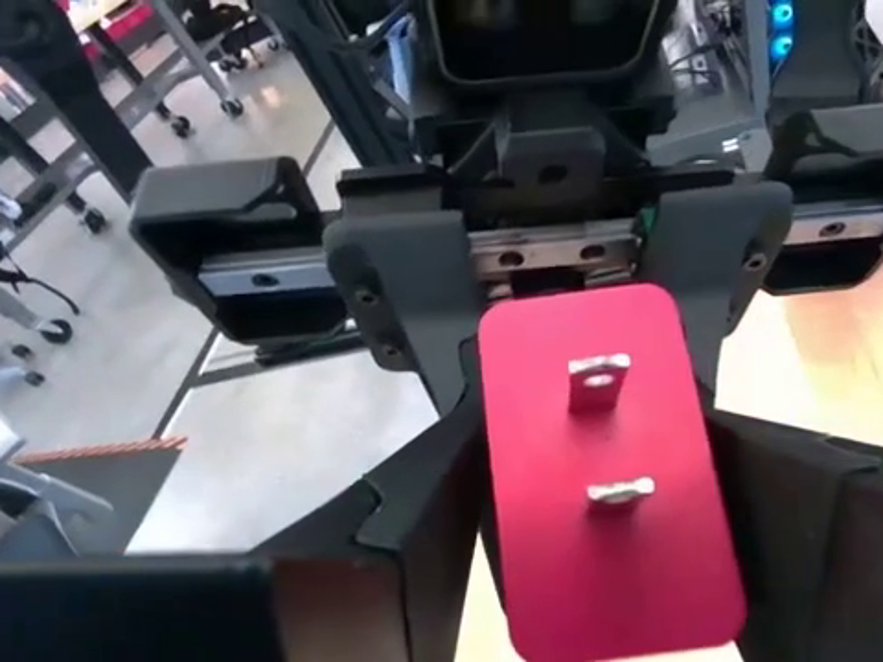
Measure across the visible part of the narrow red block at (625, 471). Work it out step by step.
True size: about 2.9 cm
Edges: (494, 489), (711, 460)
Size in the image = sqrt((711 - 494)^2 + (489 - 460)^2) = 219 px
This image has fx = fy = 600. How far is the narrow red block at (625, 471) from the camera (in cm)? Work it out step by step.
Depth = focal length * true size / size in the image = 600 * 2.9 / 219 = 7.9 cm
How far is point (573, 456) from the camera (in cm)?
7.9
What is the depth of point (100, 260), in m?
3.587
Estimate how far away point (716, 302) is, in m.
0.136
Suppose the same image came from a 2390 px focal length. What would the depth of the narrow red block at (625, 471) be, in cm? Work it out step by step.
Depth = focal length * true size / size in the image = 2390 * 2.9 / 219 = 31.6 cm
